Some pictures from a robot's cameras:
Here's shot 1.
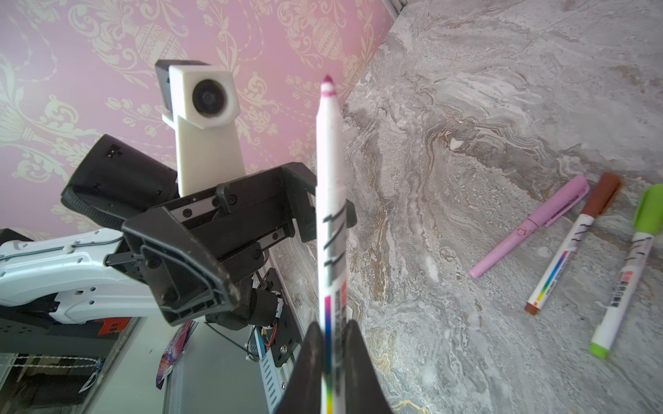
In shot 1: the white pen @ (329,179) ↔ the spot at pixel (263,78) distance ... 0.627 m
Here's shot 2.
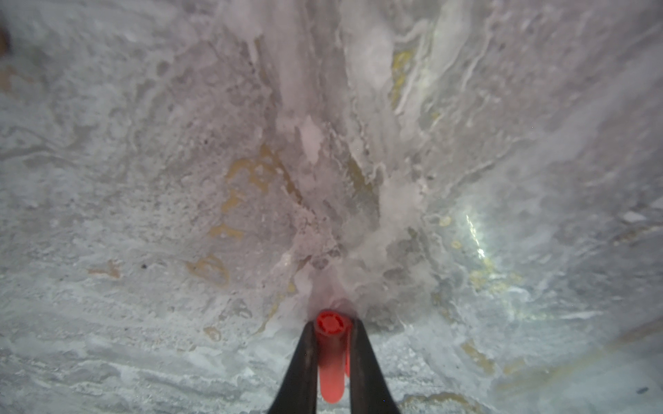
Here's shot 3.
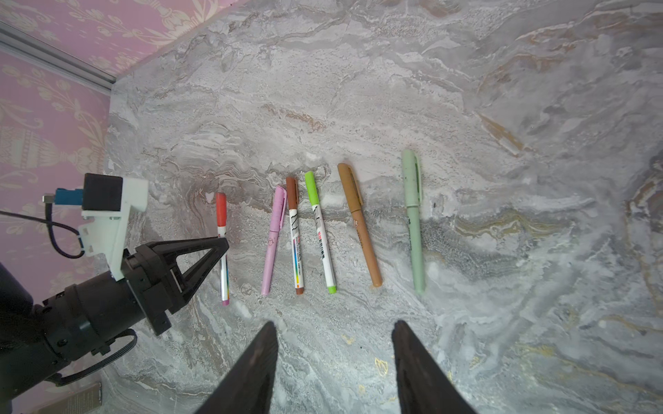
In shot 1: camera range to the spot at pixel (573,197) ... 0.229 m
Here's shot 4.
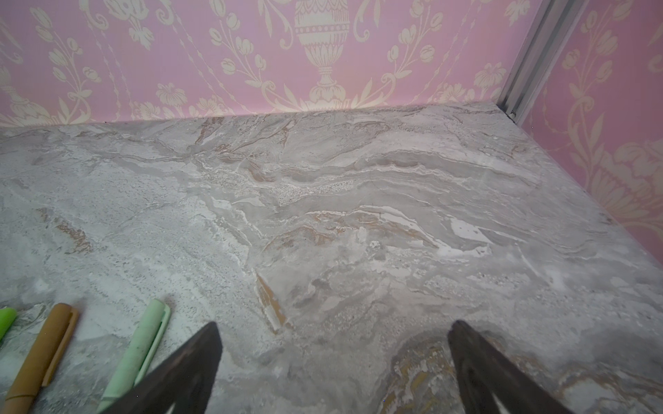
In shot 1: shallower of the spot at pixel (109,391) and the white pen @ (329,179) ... the white pen @ (329,179)
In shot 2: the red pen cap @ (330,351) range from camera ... 0.086 m
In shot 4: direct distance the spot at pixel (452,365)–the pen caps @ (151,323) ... 0.213 m
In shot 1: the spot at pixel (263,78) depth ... 0.602 m
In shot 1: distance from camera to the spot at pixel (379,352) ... 0.312 m
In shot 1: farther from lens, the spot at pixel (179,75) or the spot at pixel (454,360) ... the spot at pixel (454,360)
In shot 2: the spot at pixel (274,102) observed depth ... 0.063 m
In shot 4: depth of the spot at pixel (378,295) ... 0.186 m
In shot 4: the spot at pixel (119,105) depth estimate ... 0.426 m
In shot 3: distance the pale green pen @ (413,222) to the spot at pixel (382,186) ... 0.052 m
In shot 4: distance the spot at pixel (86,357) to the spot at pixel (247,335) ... 0.115 m
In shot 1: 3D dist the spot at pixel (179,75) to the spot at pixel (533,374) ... 0.349 m
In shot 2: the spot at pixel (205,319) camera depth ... 0.100 m
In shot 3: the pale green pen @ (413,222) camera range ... 0.237 m
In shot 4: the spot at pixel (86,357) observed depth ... 0.167 m
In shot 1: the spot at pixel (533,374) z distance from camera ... 0.207 m
